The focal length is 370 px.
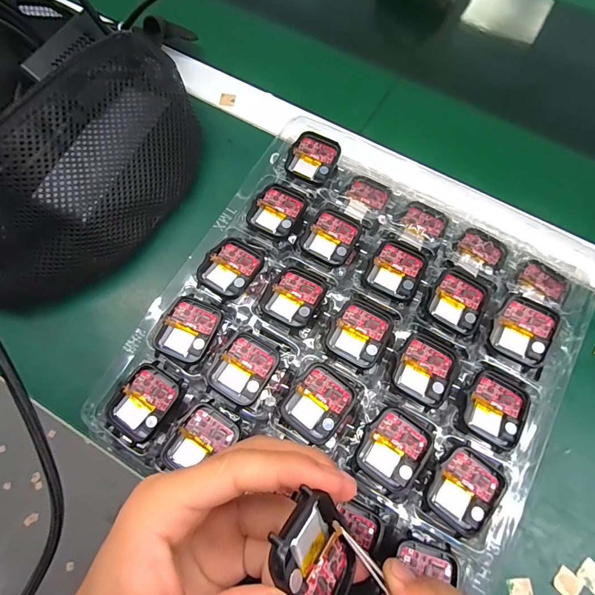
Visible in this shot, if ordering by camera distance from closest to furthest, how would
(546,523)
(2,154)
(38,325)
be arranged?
(2,154) < (546,523) < (38,325)

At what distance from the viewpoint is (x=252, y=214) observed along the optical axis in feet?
0.952

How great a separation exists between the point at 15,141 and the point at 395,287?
0.870 feet

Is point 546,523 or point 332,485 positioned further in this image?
point 546,523

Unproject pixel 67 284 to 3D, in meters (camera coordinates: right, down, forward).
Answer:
(-0.176, -0.011, 0.285)

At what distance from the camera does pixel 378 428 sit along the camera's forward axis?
0.758 feet

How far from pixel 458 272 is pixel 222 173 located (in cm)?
23.0

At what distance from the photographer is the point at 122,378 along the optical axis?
24.7 cm

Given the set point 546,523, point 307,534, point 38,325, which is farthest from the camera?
point 38,325

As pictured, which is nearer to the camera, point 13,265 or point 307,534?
point 307,534

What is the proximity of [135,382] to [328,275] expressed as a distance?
0.499 ft

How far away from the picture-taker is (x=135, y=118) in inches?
11.17

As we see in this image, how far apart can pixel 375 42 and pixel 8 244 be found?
1138 millimetres

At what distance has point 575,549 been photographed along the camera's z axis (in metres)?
0.251

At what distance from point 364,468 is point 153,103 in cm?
30.5

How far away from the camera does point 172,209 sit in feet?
1.060

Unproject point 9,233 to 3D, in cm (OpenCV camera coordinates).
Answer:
(-20.4, -4.6, 26.3)

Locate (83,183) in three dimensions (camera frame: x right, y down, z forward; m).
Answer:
(-0.151, -0.081, 0.263)

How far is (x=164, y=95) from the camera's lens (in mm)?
298

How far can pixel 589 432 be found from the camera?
0.904 feet

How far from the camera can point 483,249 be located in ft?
0.958

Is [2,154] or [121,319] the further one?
[121,319]
